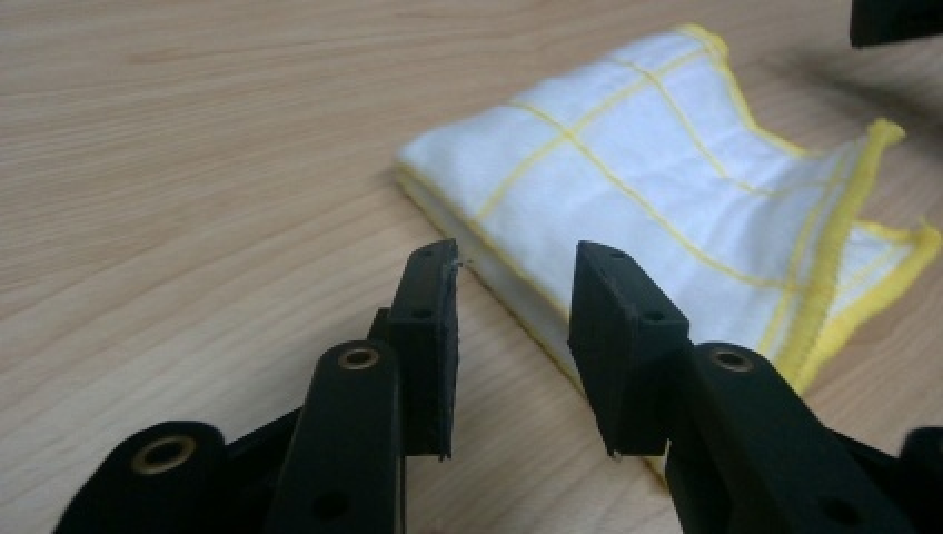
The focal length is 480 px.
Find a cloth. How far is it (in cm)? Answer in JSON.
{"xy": [623, 159], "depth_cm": 16.1}
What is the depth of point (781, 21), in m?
0.313
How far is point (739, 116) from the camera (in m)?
0.194
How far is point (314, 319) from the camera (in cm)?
13.9
